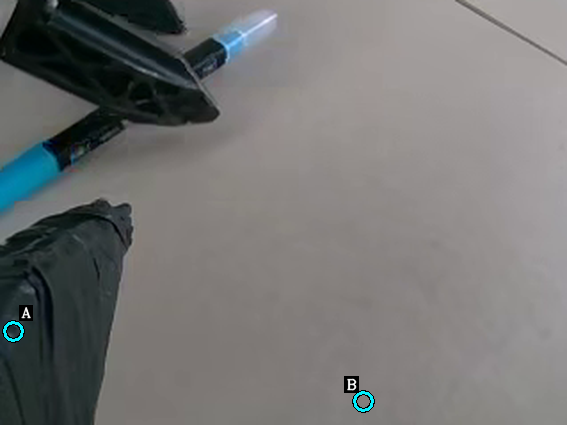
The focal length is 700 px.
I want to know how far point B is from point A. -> 0.134 meters
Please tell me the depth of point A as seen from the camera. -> 0.066 meters
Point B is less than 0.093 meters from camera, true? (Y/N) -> N
